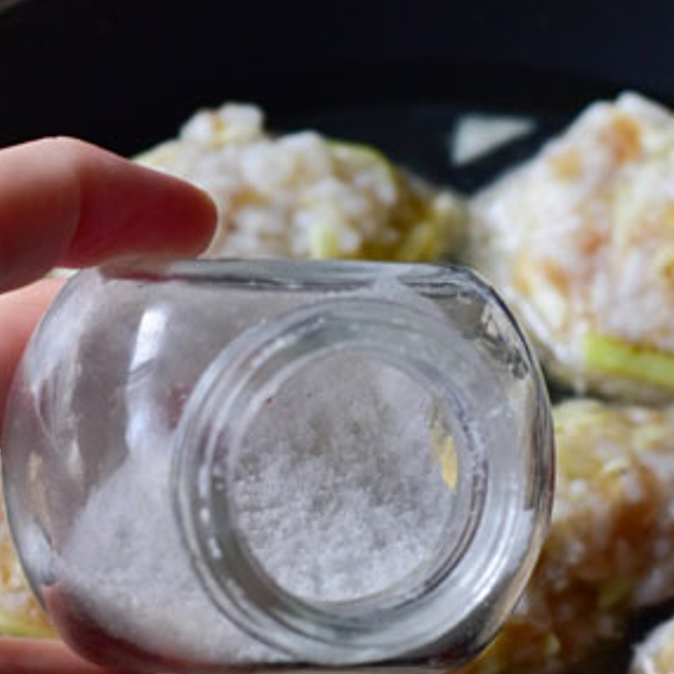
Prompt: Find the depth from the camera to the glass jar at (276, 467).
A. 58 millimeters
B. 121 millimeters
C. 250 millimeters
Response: C

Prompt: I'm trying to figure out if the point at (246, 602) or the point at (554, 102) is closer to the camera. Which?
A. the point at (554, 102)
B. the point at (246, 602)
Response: B

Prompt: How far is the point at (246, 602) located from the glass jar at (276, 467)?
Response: 18 millimeters

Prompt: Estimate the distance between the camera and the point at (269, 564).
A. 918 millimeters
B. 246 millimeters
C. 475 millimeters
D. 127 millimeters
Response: B

